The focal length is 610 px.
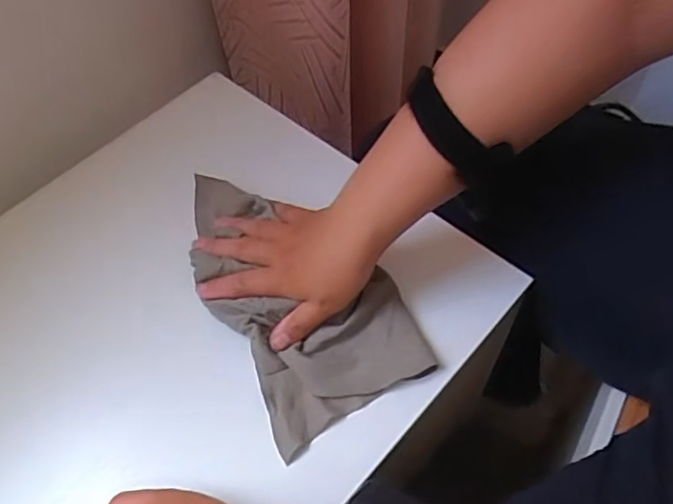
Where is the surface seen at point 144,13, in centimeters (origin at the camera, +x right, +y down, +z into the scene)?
(-22.6, -28.1, 72.3)

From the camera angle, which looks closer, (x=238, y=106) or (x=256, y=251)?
(x=256, y=251)

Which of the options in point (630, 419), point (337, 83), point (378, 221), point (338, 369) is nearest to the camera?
point (378, 221)

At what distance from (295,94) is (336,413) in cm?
47.0

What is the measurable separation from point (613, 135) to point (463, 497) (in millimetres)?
500

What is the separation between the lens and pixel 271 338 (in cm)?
43.3

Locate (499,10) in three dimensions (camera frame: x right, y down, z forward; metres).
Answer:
(0.091, -0.134, 0.336)

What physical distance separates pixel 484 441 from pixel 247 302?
0.47m

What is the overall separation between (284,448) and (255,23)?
19.32 inches

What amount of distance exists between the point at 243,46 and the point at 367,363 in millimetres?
470

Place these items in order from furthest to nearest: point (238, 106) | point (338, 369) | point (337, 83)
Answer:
1. point (337, 83)
2. point (238, 106)
3. point (338, 369)

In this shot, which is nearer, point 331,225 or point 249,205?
point 331,225

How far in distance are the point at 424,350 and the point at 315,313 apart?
80 millimetres

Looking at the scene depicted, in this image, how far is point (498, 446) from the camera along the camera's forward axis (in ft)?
2.56

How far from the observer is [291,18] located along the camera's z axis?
0.65m

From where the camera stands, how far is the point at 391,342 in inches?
17.00

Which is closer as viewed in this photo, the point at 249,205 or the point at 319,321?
the point at 319,321

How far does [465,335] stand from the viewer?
17.33 inches

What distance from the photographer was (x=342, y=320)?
0.44m

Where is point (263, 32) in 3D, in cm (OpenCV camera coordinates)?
(-8.4, -25.2, 70.1)

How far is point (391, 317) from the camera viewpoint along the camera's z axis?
442 millimetres

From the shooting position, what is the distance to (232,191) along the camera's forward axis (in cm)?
51.6

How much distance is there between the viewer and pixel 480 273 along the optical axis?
18.71 inches
